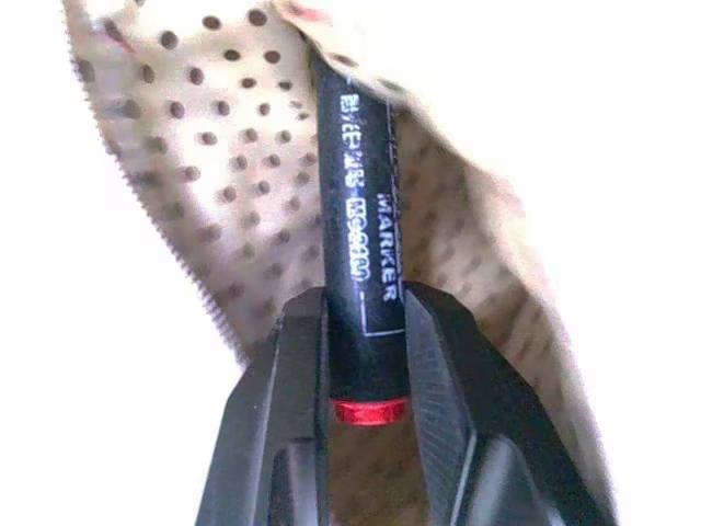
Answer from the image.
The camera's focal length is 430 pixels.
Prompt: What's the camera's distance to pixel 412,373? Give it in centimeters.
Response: 8.8 cm

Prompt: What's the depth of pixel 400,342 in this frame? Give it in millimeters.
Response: 92 mm

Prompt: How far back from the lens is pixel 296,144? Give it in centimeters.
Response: 11.2 cm

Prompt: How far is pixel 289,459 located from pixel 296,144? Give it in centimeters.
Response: 7.9 cm

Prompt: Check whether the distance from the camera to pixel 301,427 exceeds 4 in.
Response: No

